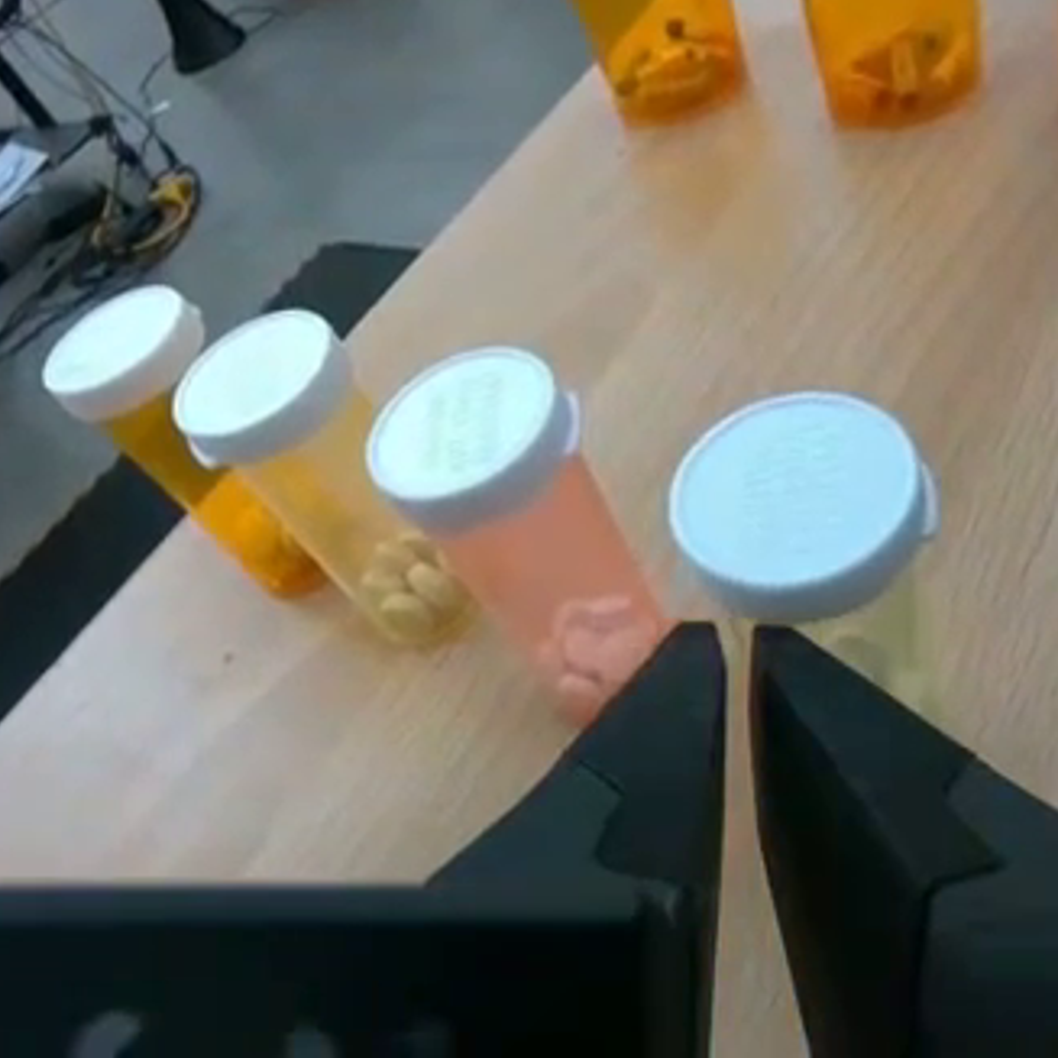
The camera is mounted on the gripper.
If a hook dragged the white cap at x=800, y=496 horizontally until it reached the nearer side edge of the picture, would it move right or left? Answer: Right
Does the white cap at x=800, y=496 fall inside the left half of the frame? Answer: No
